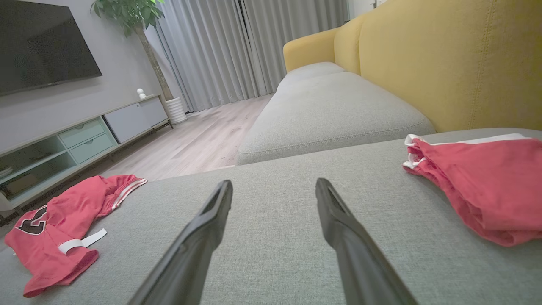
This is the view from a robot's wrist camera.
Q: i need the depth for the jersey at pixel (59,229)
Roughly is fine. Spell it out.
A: thirty-four centimetres
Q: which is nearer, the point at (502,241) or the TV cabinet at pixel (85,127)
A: the point at (502,241)
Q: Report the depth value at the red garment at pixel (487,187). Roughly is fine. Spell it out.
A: seventeen centimetres
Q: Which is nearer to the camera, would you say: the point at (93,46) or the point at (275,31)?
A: the point at (93,46)
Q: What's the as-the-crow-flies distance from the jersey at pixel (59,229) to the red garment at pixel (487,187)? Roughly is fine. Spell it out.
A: fifty-seven centimetres
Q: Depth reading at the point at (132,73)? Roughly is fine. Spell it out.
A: two hundred seventy-nine centimetres
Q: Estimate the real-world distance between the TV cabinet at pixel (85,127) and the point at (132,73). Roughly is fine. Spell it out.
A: one hundred thirty-five centimetres
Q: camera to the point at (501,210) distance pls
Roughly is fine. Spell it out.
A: sixteen centimetres
